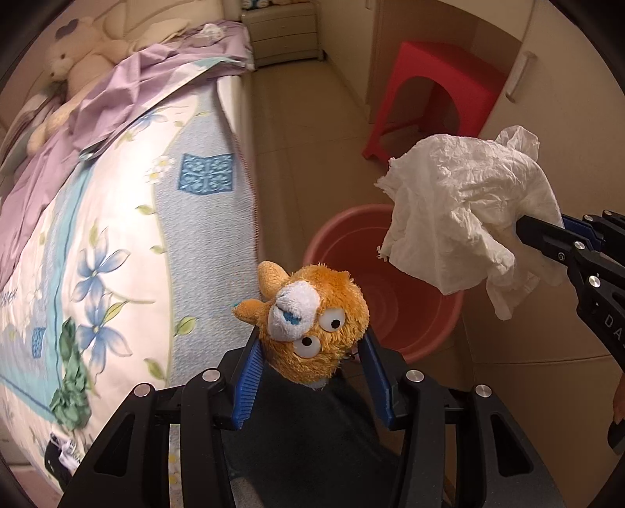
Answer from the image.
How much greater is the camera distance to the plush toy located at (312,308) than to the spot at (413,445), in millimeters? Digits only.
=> 47
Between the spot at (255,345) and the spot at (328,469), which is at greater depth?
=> spot at (328,469)
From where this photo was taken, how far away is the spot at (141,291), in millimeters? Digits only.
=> 247
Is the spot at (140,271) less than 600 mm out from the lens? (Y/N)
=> Y
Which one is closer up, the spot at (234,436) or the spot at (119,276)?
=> spot at (234,436)
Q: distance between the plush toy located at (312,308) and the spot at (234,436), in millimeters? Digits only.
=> 142
